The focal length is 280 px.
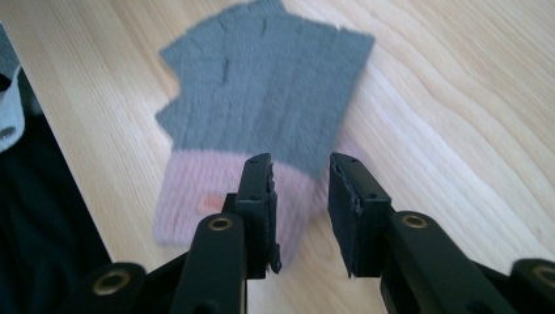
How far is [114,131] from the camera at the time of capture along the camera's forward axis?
0.194 m

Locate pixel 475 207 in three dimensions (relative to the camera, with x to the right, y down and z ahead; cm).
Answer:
(11.7, 2.9, 16.5)

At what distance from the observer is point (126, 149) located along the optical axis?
191 mm

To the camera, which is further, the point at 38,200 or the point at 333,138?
the point at 38,200

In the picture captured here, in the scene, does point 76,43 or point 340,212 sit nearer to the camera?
point 340,212

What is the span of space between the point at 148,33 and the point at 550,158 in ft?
0.901

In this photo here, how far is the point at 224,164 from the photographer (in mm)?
167

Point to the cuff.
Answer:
(195,192)

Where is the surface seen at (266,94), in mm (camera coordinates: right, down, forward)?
(-6, -39, 176)

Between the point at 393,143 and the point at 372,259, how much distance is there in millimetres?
116

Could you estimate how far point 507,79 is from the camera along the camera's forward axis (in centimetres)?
17.8

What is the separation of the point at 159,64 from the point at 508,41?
235mm

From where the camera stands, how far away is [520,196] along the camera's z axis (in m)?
0.164

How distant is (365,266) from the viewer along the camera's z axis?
0.077m

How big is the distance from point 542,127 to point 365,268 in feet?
0.565

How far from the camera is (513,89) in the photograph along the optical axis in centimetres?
17.6

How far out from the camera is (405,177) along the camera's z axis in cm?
17.1

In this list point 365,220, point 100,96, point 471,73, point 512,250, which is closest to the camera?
point 365,220
